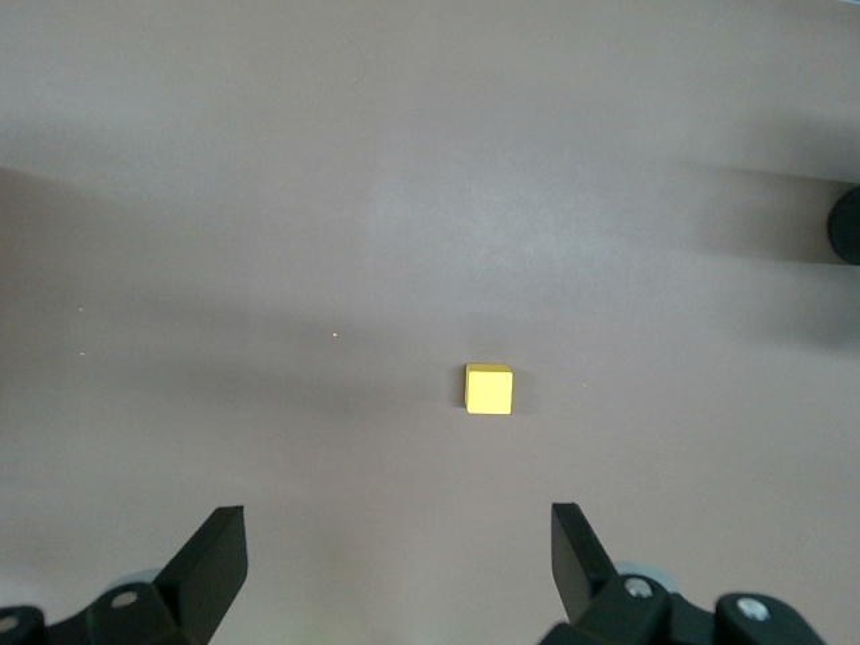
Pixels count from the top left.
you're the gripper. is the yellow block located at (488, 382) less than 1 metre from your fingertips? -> yes
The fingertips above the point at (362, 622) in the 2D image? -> yes
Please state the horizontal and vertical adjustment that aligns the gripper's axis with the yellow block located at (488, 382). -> right 7.8 cm and down 5.6 cm
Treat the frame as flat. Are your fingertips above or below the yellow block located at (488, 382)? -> below
